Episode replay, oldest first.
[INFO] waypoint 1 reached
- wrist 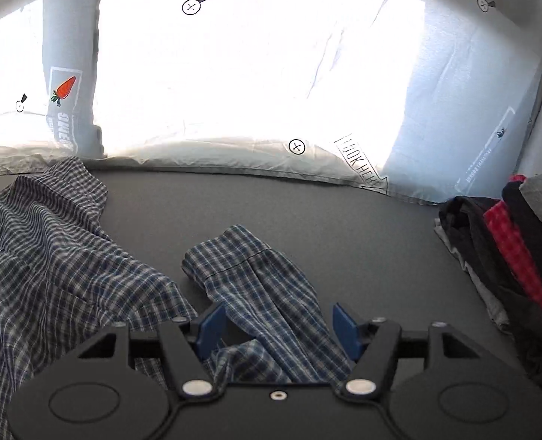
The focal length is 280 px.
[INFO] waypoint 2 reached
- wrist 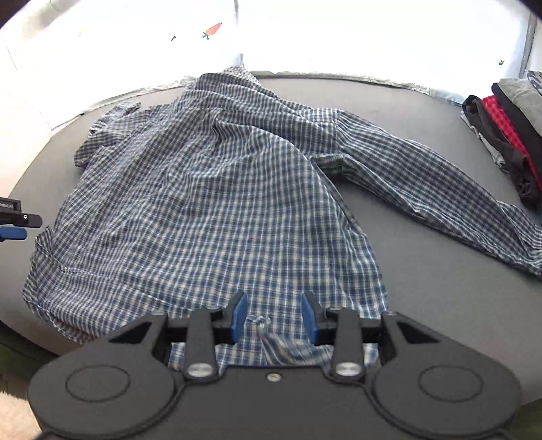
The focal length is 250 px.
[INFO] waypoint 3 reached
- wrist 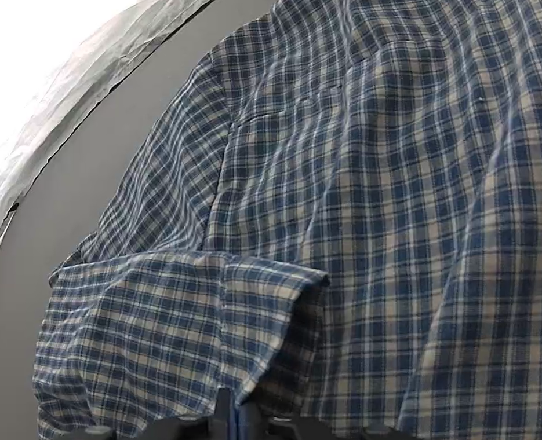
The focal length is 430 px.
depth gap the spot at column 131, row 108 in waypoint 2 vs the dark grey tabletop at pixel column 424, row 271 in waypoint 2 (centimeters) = 30.9
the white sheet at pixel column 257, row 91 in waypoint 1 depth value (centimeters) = 40.3
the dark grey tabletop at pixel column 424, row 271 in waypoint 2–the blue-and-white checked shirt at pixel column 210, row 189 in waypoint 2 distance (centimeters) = 29.8
